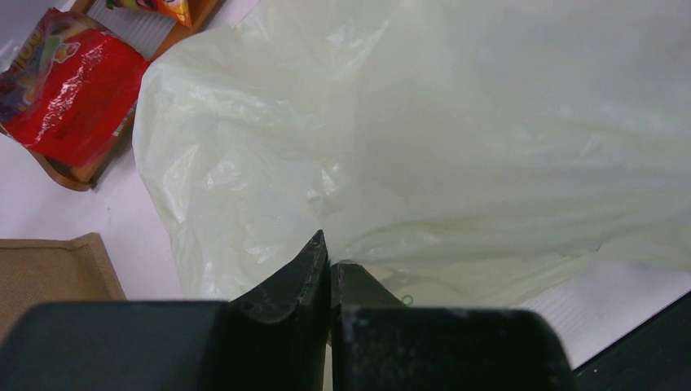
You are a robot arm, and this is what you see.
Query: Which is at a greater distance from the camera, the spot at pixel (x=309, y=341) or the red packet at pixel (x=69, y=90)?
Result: The red packet at pixel (x=69, y=90).
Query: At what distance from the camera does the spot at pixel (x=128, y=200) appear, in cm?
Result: 40.5cm, roughly.
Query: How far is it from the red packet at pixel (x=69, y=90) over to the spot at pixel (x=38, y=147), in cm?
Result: Straight line: 6.0cm.
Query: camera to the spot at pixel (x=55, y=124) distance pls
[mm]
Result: It's 330mm away.
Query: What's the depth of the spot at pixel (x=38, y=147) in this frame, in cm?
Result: The depth is 32.8cm.
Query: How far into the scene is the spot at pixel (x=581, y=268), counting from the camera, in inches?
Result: Depth: 10.2in.
